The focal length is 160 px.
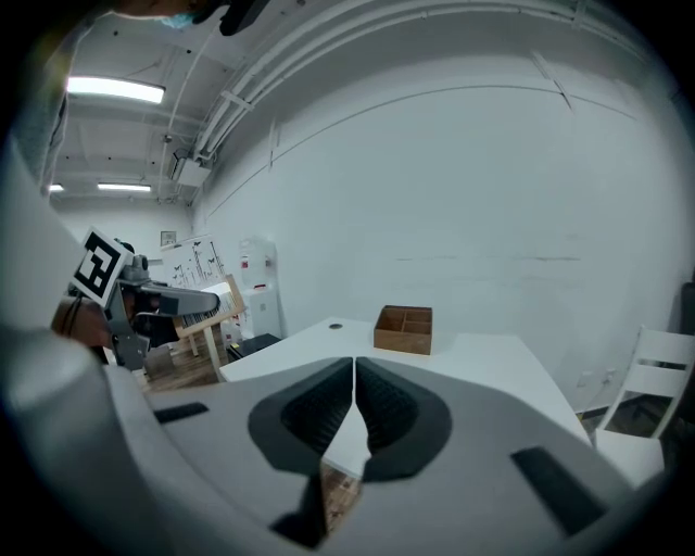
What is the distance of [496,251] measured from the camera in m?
0.642

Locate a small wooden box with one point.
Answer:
(402, 329)

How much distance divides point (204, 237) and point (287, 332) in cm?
145.3

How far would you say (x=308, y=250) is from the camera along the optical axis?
1.240 metres

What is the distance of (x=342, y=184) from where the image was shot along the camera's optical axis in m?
1.041

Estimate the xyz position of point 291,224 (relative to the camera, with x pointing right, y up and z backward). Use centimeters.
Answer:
(-51.0, 45.4, -132.4)

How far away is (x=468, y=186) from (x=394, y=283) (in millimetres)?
665

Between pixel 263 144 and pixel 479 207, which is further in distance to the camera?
pixel 263 144

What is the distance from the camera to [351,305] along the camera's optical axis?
108.7cm

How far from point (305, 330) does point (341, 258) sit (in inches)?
21.21

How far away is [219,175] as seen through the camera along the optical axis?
7.742 feet

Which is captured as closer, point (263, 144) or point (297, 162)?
point (297, 162)

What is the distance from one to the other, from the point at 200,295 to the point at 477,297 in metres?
0.989

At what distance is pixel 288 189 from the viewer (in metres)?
1.322

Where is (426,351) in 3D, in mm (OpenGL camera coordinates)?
(243, -240, -478)

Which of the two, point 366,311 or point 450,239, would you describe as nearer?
point 450,239

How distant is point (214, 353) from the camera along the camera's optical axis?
3.197ft

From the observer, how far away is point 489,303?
67.6cm
